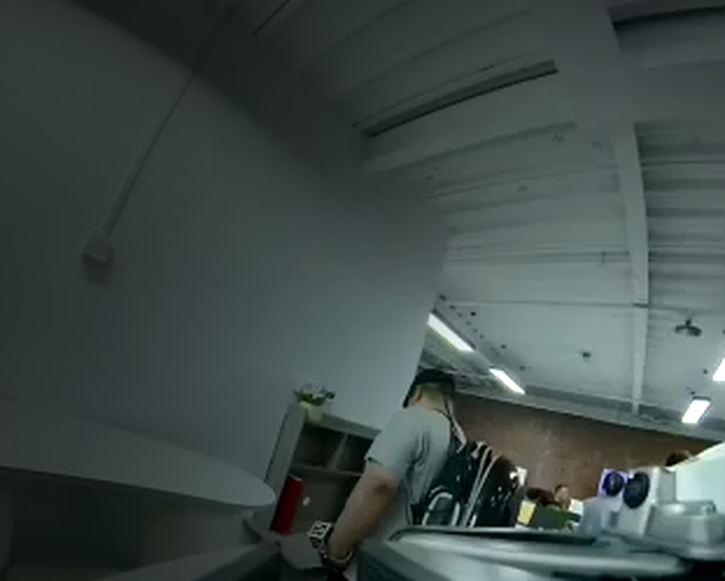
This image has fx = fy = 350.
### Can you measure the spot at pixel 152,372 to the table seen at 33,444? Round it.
0.6 m

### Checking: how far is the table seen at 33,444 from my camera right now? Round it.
0.6 m

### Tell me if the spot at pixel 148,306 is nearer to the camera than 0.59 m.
no

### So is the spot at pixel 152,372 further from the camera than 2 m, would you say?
no

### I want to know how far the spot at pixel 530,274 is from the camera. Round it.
2.9 m

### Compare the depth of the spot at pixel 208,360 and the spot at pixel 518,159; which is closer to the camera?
the spot at pixel 208,360

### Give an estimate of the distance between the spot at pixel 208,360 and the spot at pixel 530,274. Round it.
2.6 m

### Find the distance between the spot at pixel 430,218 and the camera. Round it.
2.5 m

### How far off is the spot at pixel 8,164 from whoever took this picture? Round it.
0.8 m

